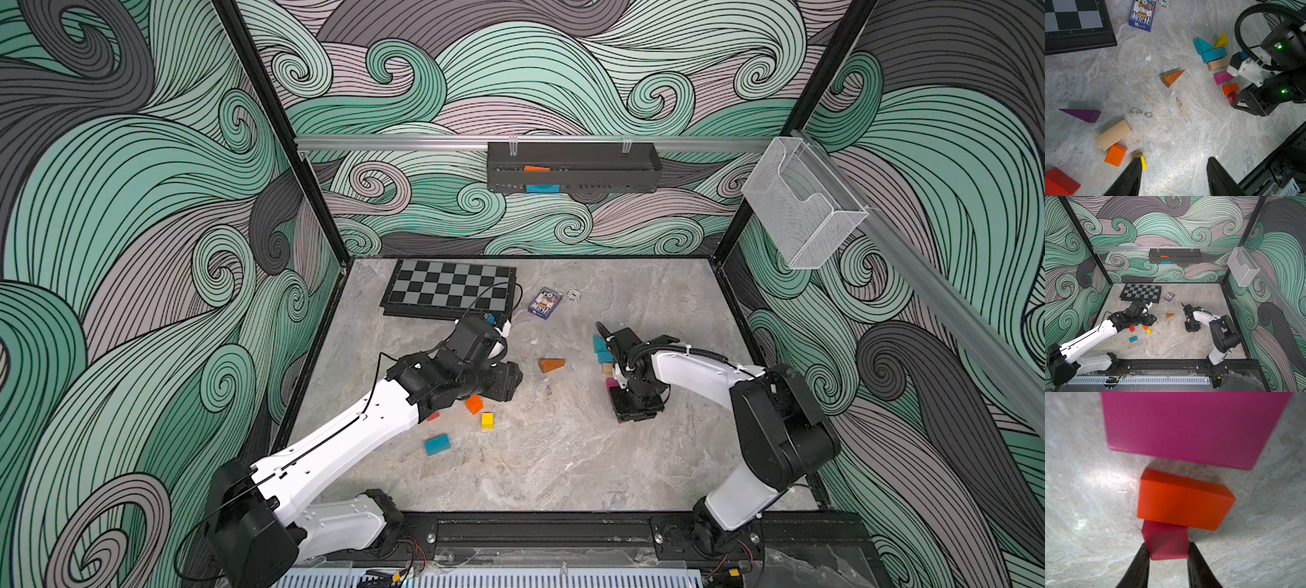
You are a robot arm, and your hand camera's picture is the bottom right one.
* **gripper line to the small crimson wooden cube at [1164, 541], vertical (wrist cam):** Up: 1.0 in.
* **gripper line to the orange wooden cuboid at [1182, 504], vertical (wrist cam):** Up: 2.1 in.
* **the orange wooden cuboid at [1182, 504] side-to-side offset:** Right: 0.3 in.
